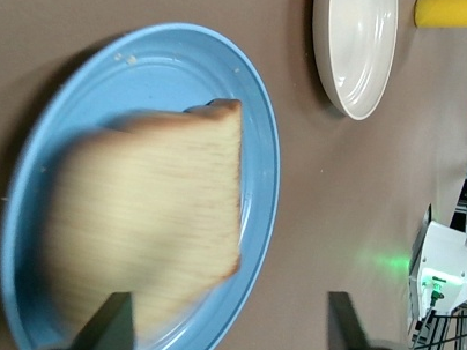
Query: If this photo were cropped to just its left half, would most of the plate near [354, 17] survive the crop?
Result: no
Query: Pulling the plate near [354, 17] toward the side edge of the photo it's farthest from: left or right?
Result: left
